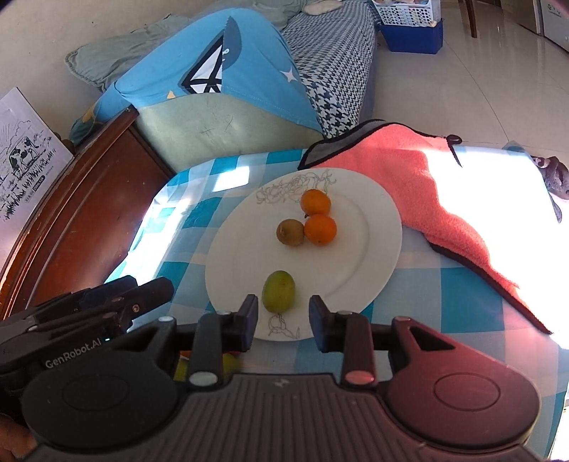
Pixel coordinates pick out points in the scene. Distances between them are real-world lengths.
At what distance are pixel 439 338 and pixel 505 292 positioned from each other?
0.152 m

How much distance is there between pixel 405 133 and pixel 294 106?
159 mm

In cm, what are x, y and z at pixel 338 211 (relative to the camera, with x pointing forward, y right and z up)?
(26.6, 5.9, 2.8)

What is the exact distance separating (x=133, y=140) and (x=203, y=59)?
222mm

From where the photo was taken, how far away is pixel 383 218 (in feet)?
0.755

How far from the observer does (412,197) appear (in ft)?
0.716

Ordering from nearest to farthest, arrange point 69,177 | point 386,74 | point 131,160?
point 69,177 < point 131,160 < point 386,74

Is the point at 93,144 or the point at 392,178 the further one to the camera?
the point at 93,144

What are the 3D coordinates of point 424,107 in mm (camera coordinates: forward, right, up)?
(834, 565, 514)

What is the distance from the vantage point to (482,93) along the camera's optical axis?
75.7 cm

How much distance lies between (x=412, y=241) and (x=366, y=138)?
0.443 ft

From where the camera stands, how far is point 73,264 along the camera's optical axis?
323 mm

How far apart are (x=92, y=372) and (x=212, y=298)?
205 mm

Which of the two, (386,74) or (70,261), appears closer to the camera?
(70,261)

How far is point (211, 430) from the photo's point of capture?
0.040 m

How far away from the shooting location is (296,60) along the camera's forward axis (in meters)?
0.486

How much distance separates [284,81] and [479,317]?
34.2 centimetres

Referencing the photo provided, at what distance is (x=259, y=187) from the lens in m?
0.330

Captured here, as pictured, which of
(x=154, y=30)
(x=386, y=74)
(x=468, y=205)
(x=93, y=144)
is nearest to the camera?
(x=468, y=205)

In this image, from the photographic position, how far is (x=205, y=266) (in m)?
0.282

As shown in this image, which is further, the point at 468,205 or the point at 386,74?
the point at 386,74

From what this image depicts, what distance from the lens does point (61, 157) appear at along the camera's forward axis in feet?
1.070

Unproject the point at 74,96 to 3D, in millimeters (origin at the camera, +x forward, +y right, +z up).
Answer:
(499, -592, 408)
